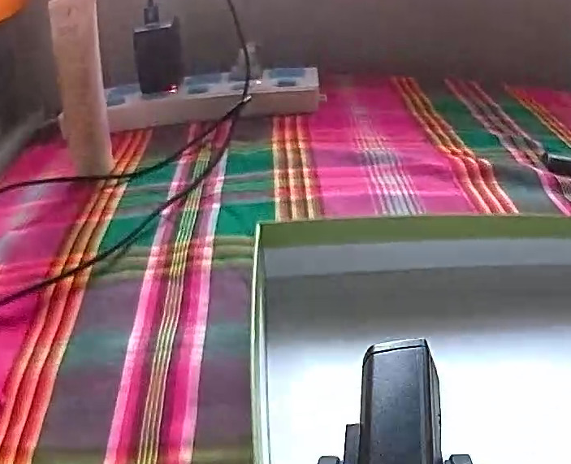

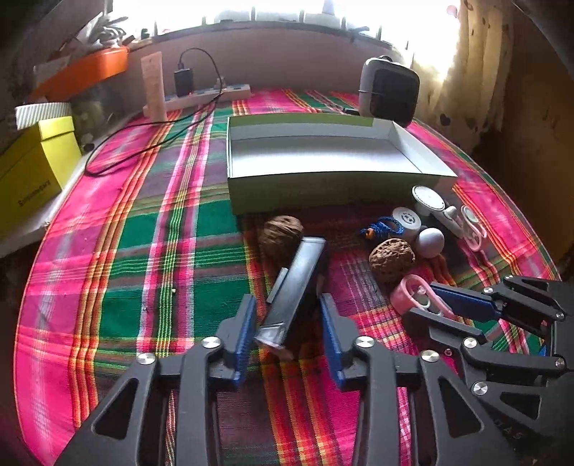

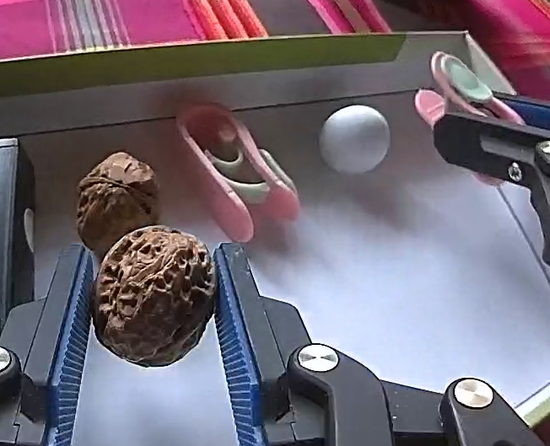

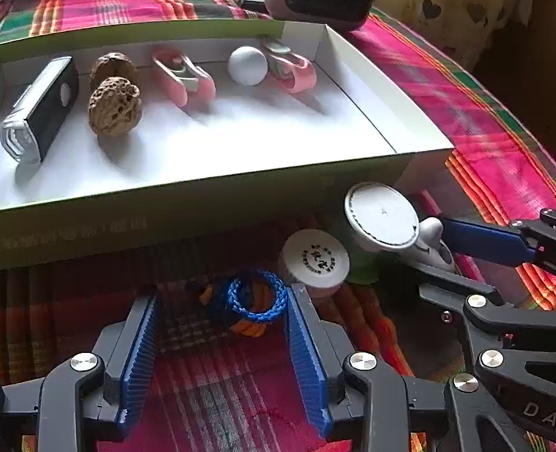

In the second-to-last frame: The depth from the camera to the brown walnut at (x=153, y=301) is 10.4cm.
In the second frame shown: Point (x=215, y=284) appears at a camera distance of 13.6cm.
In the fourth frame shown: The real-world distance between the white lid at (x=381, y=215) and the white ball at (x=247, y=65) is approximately 13.4cm.
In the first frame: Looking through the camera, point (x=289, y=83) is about 46.3cm away.
